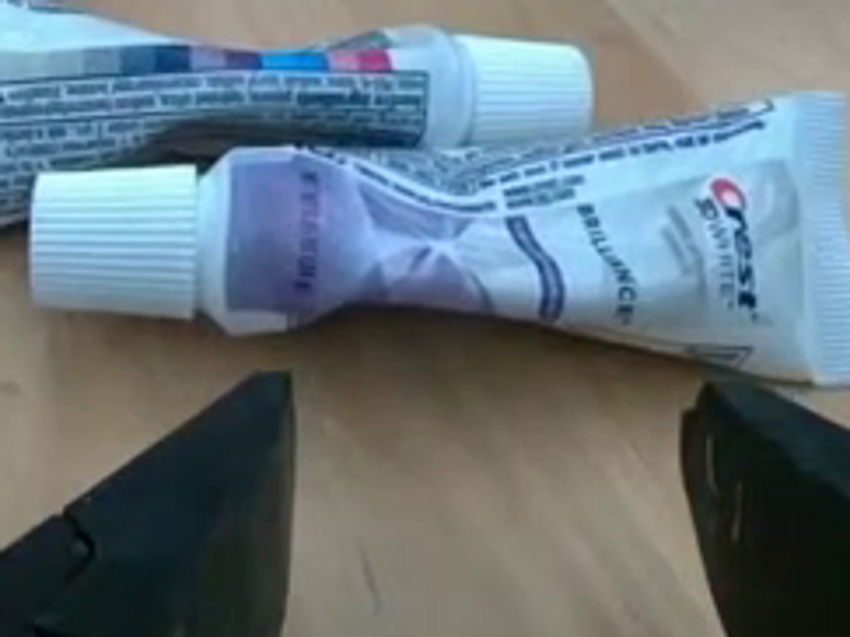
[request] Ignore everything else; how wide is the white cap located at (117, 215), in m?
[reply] My estimate is 0.018m.
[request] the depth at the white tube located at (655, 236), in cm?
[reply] The white tube located at (655, 236) sits about 12.9cm away.
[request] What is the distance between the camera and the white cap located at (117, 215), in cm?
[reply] I'd say 12.1cm.
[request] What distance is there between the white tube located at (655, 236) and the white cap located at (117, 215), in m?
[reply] My estimate is 0.060m.
